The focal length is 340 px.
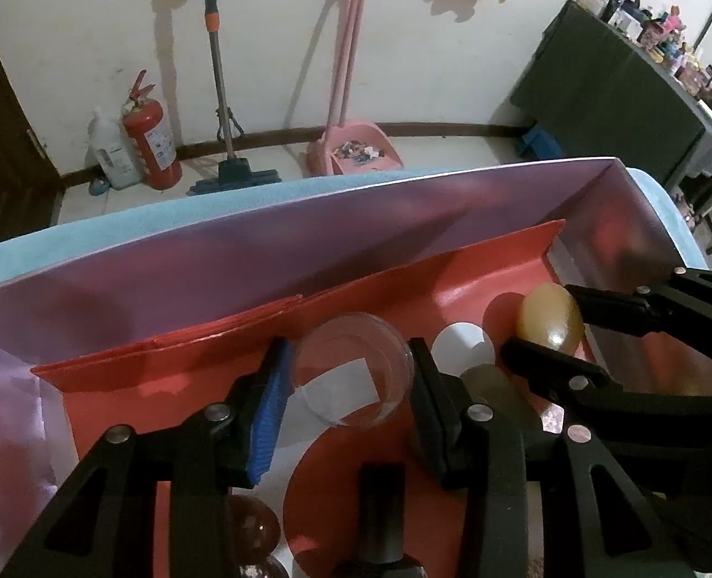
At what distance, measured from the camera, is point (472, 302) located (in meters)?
0.156

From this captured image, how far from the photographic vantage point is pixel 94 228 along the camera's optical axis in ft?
0.470

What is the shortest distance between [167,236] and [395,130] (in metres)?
1.286

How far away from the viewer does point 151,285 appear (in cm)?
8.9

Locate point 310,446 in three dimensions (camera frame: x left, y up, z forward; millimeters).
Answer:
(18, -62, 124)

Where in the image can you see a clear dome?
(352,378)

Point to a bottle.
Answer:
(380, 560)

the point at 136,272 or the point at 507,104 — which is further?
the point at 507,104

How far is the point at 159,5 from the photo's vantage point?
522mm

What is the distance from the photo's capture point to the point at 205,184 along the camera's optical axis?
0.971 meters

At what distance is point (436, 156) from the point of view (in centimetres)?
122.4

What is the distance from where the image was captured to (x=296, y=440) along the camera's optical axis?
12.3 centimetres

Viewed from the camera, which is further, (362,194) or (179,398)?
(179,398)

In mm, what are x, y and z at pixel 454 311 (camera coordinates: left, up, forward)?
(-46, -11, 153)

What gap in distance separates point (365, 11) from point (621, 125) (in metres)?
0.862

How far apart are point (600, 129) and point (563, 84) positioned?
0.765 feet

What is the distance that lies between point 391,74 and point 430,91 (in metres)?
0.181

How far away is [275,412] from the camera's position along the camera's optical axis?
0.090 m

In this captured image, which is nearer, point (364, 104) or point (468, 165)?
point (364, 104)
